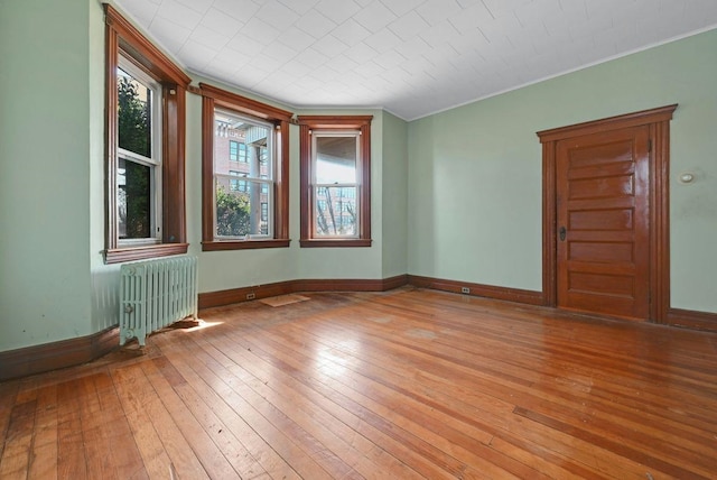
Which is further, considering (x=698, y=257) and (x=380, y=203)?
(x=380, y=203)

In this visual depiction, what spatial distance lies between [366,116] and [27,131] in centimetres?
369

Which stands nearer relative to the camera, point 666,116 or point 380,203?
point 666,116

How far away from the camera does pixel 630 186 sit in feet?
10.3

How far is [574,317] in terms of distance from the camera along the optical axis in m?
3.27

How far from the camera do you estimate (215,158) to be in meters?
3.72

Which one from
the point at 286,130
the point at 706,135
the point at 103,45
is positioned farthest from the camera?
the point at 286,130

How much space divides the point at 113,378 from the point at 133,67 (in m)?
2.80

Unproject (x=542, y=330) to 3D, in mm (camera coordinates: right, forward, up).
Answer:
(1813, 2855, -887)

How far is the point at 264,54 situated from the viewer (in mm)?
3113

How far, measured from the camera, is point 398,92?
4.03 m

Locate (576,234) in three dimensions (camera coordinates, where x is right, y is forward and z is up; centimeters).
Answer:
(261, 347, 6)

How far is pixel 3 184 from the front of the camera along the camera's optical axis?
6.19 ft

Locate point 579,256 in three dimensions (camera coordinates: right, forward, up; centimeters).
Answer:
(264, 346, -19)

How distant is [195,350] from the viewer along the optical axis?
239 centimetres

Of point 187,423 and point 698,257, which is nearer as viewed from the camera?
point 187,423

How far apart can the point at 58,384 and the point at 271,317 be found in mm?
1685

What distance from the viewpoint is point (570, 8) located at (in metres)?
2.46

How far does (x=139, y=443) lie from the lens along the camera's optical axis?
1.33 m

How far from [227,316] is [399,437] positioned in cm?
256

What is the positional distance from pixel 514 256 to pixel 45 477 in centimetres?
440

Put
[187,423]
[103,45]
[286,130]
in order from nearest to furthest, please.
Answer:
[187,423] → [103,45] → [286,130]

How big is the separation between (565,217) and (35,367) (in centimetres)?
510
